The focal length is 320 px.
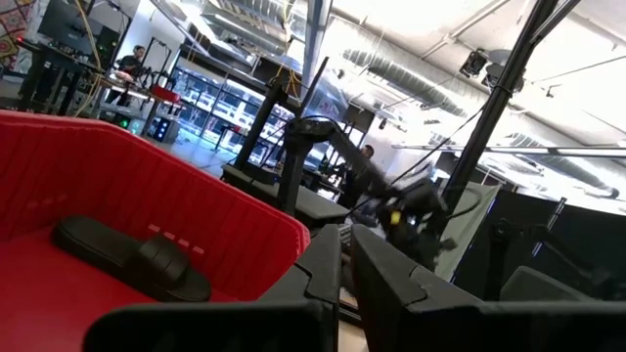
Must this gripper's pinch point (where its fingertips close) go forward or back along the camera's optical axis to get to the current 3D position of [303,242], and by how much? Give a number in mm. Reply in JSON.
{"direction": "forward", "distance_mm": 436}

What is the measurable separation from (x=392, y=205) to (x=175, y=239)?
0.433 metres

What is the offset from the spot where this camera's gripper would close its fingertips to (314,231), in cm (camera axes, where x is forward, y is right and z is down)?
(110.0, -1.4, 17.9)

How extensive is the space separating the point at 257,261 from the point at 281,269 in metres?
0.067

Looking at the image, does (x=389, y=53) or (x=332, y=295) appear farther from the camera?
(x=389, y=53)

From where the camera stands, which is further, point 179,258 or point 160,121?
point 160,121

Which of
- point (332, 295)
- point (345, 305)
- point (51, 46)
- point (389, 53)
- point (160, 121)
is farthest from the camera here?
point (160, 121)

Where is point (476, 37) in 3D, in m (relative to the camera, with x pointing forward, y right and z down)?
(3.427, 1.761, -1.547)

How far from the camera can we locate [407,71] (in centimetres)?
431.0

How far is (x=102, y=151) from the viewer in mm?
573

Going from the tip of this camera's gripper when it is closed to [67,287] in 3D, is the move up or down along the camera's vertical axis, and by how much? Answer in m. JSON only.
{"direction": "down", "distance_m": 0.136}

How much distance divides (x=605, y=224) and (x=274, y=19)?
424.2 cm

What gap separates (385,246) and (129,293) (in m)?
0.541

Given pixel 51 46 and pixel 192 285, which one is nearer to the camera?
pixel 192 285

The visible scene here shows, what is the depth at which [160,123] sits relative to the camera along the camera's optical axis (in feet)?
17.848

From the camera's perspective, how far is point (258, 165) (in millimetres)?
1318

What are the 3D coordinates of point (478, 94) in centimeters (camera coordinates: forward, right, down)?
(429.2, 222.7, -115.9)

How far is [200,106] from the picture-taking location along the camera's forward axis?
18.146 feet

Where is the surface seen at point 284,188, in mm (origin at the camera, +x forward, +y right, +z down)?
(796, -78, 22)

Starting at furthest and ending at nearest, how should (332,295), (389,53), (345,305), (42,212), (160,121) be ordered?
1. (160,121)
2. (389,53)
3. (345,305)
4. (42,212)
5. (332,295)

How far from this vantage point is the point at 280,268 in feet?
1.965

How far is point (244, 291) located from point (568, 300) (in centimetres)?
173.6

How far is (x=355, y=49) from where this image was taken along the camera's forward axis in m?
4.253

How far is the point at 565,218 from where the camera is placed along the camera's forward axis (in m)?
2.778

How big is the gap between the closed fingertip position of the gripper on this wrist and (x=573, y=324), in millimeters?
76

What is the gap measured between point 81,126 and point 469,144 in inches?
31.26

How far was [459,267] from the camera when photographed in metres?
3.569
